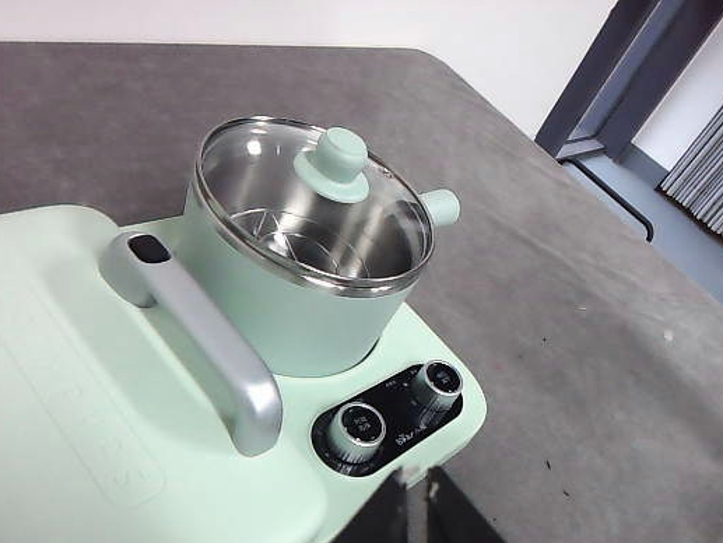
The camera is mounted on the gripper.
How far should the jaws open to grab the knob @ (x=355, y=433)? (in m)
Something like 0.033 m.
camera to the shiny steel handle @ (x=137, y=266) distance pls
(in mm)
About 331 mm.
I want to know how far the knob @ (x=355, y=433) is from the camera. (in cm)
The camera is 38.2 cm from the knob @ (x=355, y=433).
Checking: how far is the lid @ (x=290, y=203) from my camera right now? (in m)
0.470 m.
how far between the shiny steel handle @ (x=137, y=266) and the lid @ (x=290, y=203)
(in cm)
I'd say 16.0 cm.
